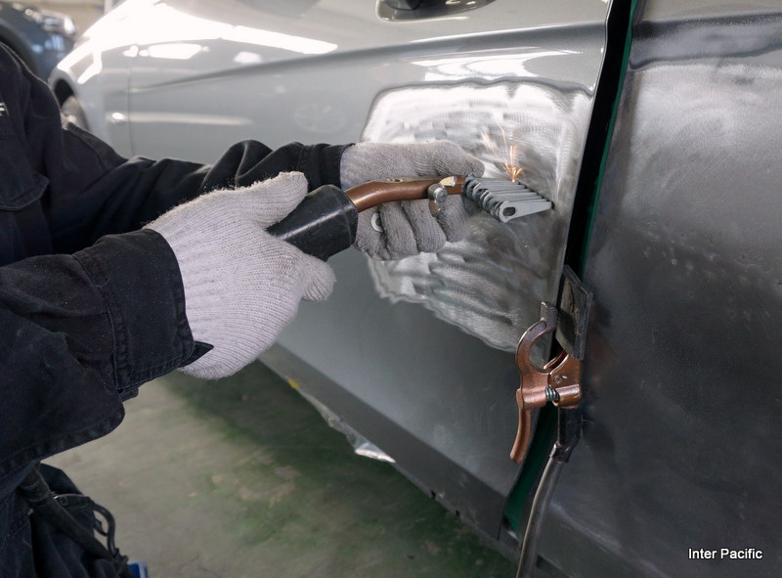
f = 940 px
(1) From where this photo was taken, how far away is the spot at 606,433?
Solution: 74.7 centimeters.
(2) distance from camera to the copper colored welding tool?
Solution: 83.4 centimeters.
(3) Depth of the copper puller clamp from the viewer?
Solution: 75.2 centimeters.
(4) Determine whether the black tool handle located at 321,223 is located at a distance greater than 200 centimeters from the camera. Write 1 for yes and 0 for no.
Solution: 0
